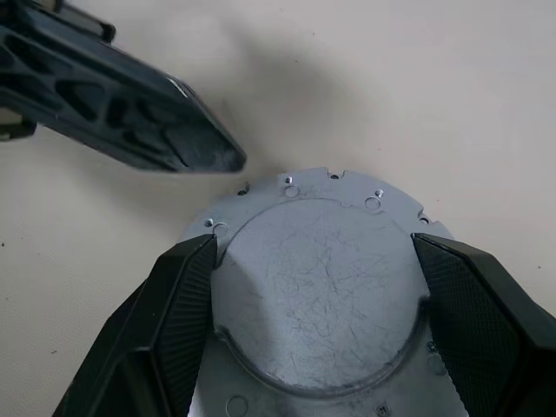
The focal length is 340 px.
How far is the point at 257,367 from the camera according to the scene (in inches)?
3.12

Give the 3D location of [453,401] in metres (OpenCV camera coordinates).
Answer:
(0.041, 0.045, 0.078)

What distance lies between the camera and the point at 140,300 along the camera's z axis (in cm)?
6.5

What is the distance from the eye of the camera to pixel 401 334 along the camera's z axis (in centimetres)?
8.2

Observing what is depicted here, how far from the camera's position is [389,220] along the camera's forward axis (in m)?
0.100

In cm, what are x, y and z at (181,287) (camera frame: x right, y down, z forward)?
(-1.9, 1.6, 6.9)

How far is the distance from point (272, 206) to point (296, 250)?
0.016 meters

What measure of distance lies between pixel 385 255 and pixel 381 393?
0.034 m

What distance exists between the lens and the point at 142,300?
65 millimetres

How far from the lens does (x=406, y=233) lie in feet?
0.319

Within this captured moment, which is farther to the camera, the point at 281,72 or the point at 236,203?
the point at 281,72

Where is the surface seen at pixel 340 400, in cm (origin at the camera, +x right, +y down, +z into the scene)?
(1.5, 4.3, 7.6)

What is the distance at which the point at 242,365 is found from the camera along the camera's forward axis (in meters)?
0.081

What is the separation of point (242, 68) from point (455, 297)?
0.143 metres

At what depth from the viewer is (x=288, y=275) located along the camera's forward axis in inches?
3.58

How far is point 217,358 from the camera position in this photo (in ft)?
0.273

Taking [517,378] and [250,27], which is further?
[250,27]

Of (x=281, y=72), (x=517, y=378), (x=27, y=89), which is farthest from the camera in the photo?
(x=281, y=72)

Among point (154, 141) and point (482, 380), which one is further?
point (154, 141)

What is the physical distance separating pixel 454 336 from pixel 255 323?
4.5 centimetres

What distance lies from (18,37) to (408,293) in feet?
0.353

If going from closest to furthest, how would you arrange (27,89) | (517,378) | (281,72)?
(517,378), (27,89), (281,72)

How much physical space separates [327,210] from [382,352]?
4.0 cm
